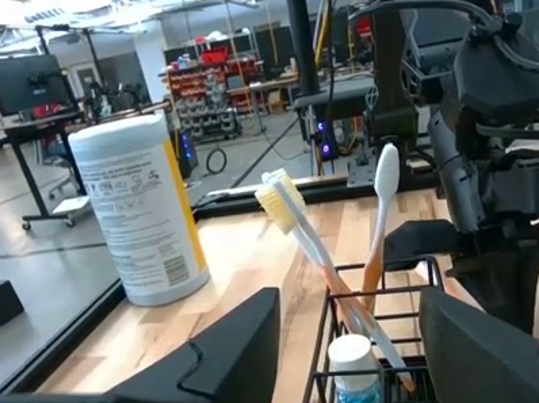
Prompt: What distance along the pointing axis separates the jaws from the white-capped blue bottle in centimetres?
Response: 10.2 cm

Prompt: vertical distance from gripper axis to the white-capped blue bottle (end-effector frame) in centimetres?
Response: 8.7 cm down

